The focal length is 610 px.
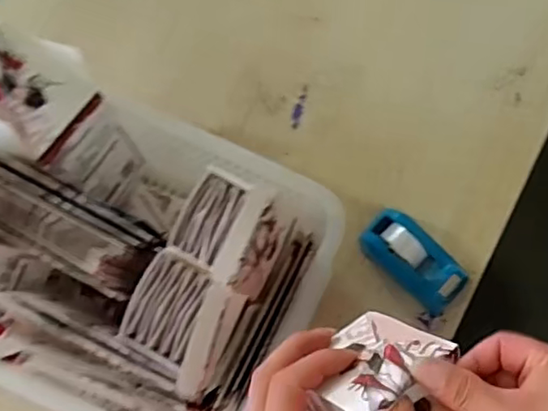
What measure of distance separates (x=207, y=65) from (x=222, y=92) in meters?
0.037

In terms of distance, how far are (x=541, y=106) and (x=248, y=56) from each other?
0.327 m

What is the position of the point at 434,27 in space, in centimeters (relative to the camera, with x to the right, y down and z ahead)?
(17.7, -19.3, 65.5)

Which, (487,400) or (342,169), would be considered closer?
(487,400)

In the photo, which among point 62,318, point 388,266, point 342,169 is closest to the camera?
point 62,318

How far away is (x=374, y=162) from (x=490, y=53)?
0.177m

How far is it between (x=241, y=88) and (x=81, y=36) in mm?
171

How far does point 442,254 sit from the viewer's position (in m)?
0.588

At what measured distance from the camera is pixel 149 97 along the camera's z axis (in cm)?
68.4

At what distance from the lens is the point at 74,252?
55.4cm

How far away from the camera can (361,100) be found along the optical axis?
26.28 inches

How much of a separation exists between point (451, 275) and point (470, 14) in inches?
11.68

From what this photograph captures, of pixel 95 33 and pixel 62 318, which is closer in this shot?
pixel 62 318

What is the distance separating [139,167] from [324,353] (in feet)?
1.159

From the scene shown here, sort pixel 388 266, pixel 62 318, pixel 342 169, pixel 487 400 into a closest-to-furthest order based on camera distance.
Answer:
pixel 487 400
pixel 62 318
pixel 388 266
pixel 342 169

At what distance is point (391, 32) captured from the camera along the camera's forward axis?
2.188 feet

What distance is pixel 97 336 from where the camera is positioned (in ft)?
1.709

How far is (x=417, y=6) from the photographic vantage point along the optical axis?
2.167 feet

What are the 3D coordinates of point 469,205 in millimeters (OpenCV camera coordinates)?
(214, -1, 633)

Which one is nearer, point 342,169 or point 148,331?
point 148,331

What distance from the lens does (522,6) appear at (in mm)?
662

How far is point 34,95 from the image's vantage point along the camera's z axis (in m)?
0.571

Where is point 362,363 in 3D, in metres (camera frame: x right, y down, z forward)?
(0.058, 0.101, 0.378)
